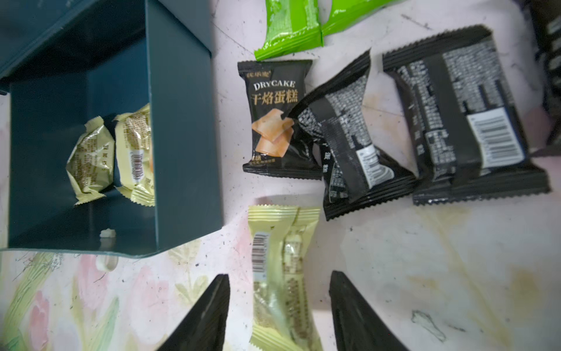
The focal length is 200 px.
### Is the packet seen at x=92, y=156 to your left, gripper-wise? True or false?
True.

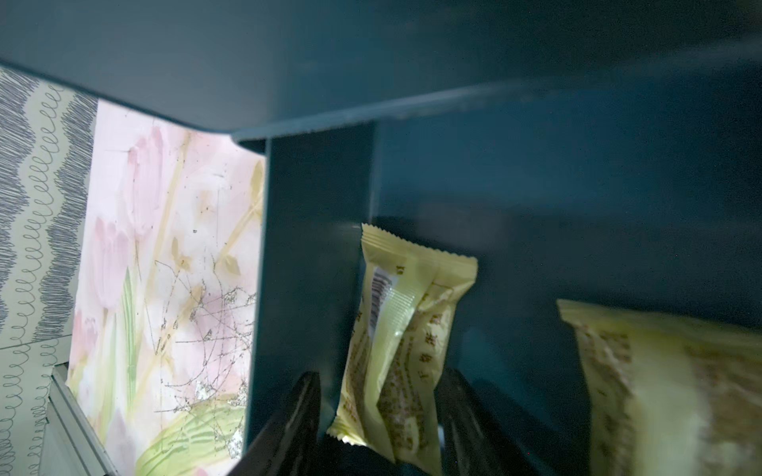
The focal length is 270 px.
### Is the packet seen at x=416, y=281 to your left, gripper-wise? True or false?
False.

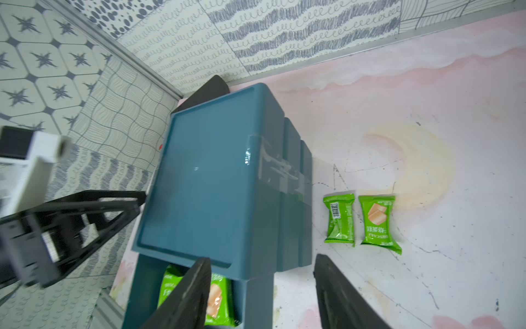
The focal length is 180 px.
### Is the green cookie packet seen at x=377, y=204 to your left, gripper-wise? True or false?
False.

